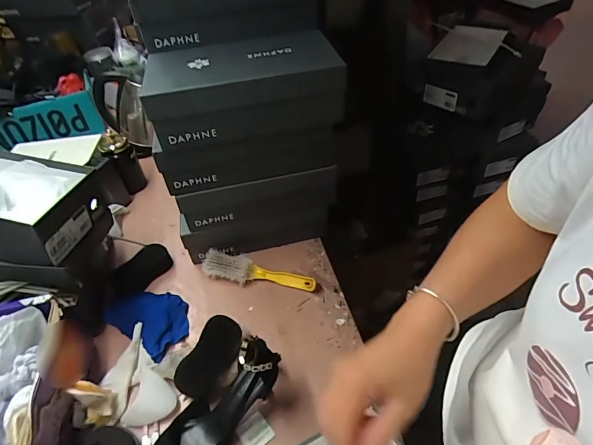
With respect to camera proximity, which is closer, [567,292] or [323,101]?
[567,292]

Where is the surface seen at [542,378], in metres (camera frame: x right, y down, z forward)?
(0.167, 0.106, 0.258)

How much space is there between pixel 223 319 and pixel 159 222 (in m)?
0.363

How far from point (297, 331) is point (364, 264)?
722 mm

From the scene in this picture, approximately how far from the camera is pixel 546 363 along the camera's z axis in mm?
254

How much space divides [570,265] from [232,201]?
1.776 feet

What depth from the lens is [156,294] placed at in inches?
29.37

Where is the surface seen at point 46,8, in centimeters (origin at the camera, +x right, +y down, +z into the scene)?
(-74.2, -63.3, 112.7)

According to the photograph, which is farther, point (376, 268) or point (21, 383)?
point (376, 268)

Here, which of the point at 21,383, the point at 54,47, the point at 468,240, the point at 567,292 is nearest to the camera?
the point at 567,292

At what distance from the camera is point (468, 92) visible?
3.346ft

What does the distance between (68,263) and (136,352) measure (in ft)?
0.619

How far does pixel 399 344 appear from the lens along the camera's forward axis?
1.044 ft

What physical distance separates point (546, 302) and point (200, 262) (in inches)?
25.21

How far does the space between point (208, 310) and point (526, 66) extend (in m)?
1.053

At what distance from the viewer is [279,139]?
2.076 ft

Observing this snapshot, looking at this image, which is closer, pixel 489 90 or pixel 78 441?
pixel 78 441

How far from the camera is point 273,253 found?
80.2 centimetres

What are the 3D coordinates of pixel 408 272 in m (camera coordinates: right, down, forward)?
(0.416, 0.185, 1.408)

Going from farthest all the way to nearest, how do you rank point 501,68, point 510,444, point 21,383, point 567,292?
point 501,68
point 21,383
point 510,444
point 567,292

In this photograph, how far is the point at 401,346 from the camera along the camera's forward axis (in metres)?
0.317

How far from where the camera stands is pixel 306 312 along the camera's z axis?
0.697m

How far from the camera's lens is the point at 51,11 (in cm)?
113.5
